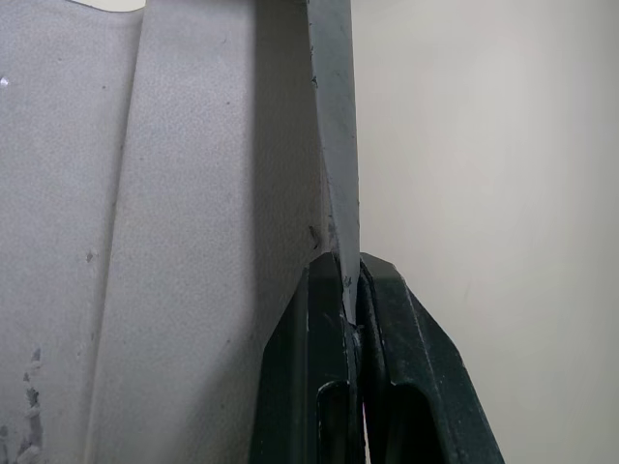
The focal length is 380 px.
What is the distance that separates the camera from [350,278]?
0.077m

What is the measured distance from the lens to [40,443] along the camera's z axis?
83 mm

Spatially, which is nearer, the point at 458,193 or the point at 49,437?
the point at 49,437

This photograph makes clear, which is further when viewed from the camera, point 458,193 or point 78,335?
point 458,193

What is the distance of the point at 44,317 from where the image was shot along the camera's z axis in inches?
3.69

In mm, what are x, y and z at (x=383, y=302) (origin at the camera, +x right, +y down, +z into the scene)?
(13, 12, 69)

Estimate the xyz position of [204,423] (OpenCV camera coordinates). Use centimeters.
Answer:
(-2.4, 4.3, 8.4)

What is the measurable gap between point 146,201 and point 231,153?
0.093 ft

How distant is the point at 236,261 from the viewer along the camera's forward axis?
10.2cm

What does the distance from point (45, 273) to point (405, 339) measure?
93 millimetres

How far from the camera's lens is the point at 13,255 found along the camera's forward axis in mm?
101

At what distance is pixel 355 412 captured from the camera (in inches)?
2.42

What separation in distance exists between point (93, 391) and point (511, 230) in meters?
0.123

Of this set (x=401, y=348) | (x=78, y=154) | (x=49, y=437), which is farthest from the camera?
(x=78, y=154)

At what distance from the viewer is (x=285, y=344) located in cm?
6.5

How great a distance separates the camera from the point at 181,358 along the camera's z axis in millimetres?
90

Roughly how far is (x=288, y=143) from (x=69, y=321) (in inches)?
3.00

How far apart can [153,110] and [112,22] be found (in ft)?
0.153

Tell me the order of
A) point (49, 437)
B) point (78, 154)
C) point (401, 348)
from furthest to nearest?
point (78, 154), point (49, 437), point (401, 348)

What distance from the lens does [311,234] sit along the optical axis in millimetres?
106

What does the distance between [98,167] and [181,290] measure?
50mm

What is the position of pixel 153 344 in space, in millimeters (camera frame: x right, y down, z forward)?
(-38, 27, 91)
